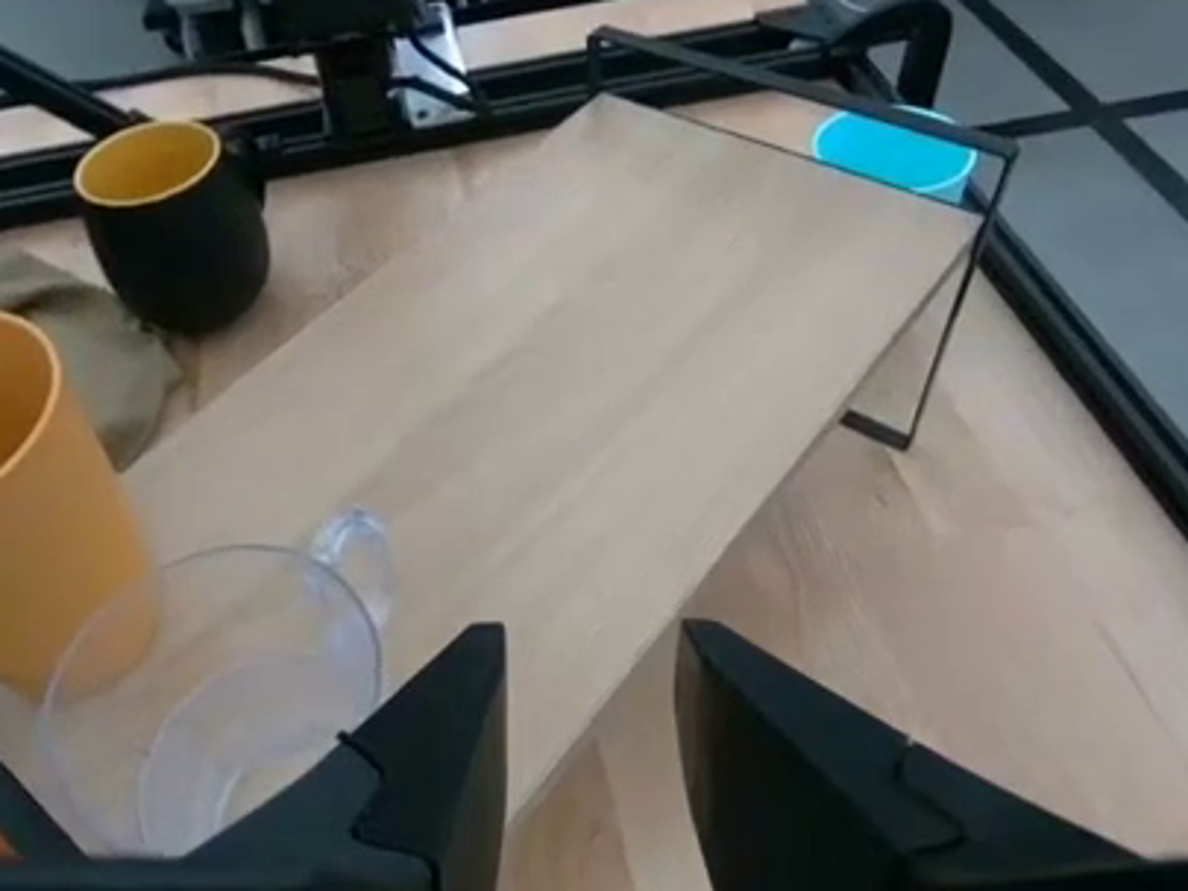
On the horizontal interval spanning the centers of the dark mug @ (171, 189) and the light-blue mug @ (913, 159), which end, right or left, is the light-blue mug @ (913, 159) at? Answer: right
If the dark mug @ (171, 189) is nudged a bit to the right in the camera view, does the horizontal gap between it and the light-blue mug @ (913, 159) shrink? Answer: yes
